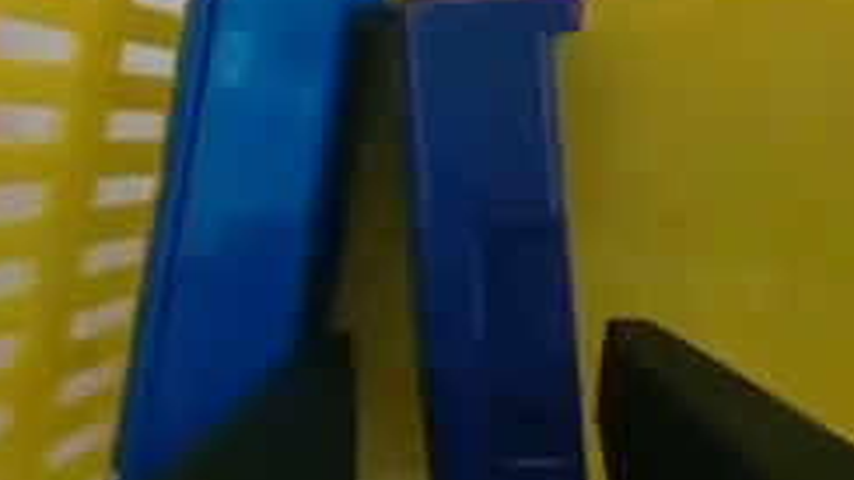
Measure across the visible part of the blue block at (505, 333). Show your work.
Real size ≈ 1.3 cm
Endpoints: (417, 340), (571, 329)
Apparent size = √((571 − 417)² + (340 − 329)²) = 154 px
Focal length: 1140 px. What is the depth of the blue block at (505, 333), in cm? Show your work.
Distance from the camera = focal length × real size / apparent size = 1140 × 1.3 / 154 = 9.6 cm
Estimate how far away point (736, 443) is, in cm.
7.8
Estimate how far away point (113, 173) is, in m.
0.117
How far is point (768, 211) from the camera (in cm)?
13.2
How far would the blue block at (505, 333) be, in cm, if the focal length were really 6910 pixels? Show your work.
Distance from the camera = focal length × real size / apparent size = 6910 × 1.3 / 154 = 58.3 cm
